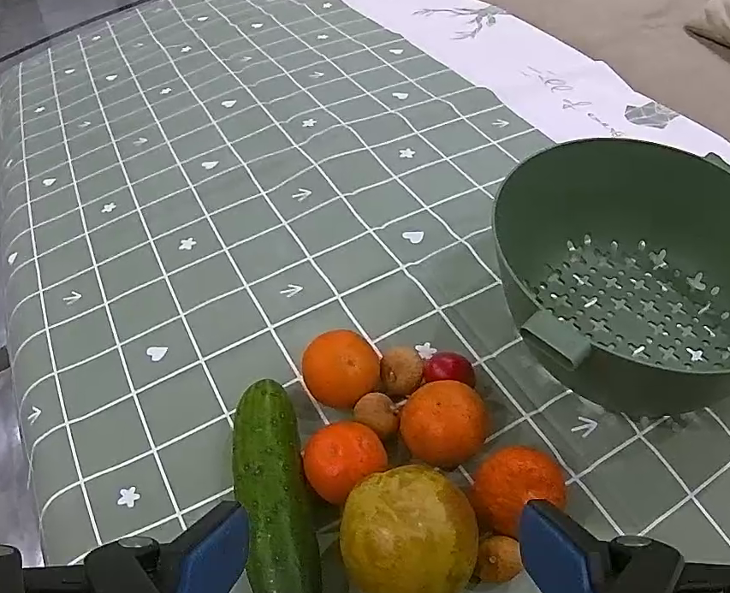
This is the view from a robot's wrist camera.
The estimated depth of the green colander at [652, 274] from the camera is 41.8cm.
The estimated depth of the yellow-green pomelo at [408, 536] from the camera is 25.2cm.
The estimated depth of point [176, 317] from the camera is 42.8cm.
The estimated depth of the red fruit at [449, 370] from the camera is 35.0cm.
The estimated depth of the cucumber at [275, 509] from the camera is 29.0cm.
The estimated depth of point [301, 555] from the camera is 27.8cm.
